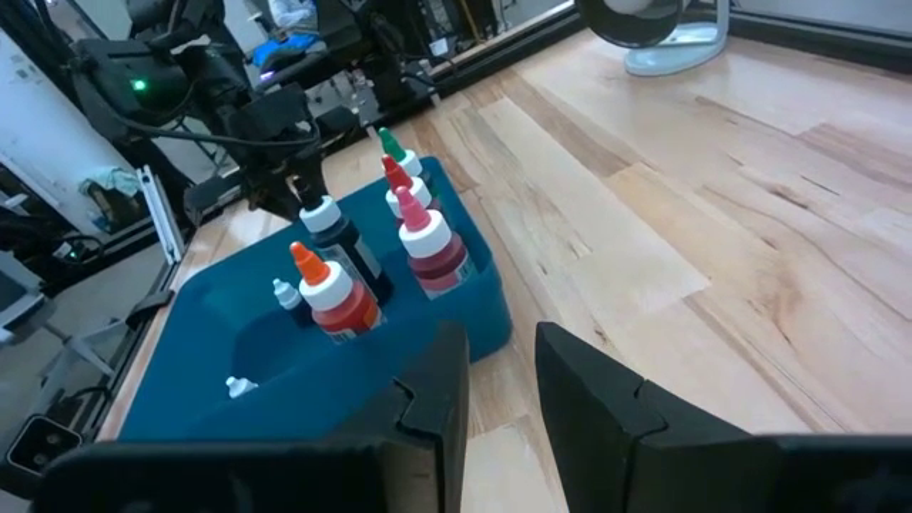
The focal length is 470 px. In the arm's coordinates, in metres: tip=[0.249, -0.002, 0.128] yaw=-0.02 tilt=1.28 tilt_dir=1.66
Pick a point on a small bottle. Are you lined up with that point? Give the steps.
Small bottle: at (346, 314)
Going straight down, the gripper lands: below the picture
Gap right in the picture ≈ -0.105 m
Gap up in the picture ≈ 0.112 m
Picture right, in the arm's axes = (cos(yaw), sin(yaw)) = (cos(-0.02), sin(-0.02)) = (1.000, -0.020)
Picture up, in the arm's axes = (-sin(yaw), cos(yaw)) = (0.020, 1.000)
Move = gap right * picture right + gap up * picture up = -0.105 * (1.000, -0.020) + 0.112 * (0.020, 1.000) = (-0.103, 0.114) m
Goal = tip + move = (0.249, -0.002) + (-0.103, 0.114) = (0.146, 0.112) m
Length of the move = sqrt((-0.103)^2 + 0.114^2) = 0.154 m
Lined up (within 0.02 m)? 0.154 >= 0.02, so no
